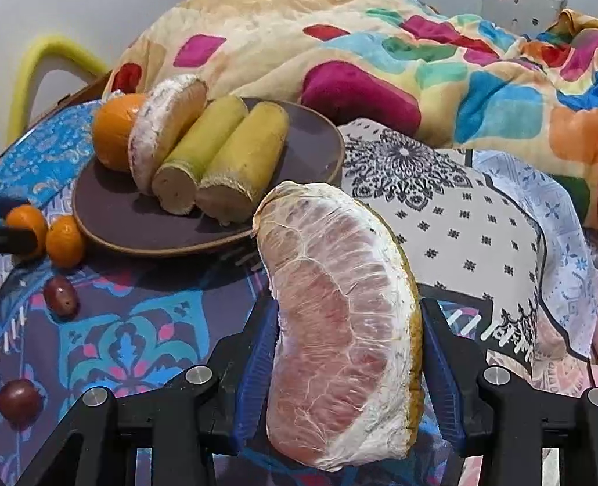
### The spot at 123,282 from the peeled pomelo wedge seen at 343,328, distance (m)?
Around 0.14 metres

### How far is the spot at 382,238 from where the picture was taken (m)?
Around 0.12 metres

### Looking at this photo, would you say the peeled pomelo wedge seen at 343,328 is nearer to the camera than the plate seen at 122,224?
Yes

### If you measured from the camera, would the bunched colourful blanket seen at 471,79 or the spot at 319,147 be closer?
The spot at 319,147

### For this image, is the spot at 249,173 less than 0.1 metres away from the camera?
No

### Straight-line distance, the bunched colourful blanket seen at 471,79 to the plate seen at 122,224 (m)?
Around 0.45 metres

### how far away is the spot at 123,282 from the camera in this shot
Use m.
Around 0.19 metres

